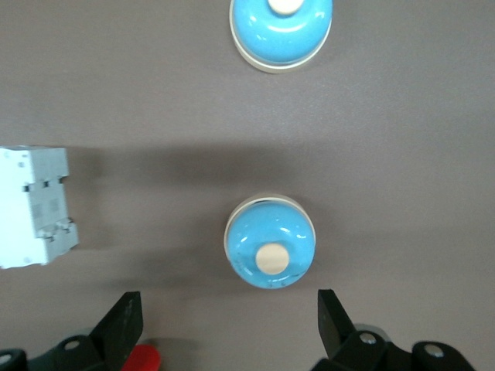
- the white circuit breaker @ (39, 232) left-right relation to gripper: left
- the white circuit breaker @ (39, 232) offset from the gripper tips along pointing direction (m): 0.031
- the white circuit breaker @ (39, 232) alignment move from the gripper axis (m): 0.124 left / 0.027 up
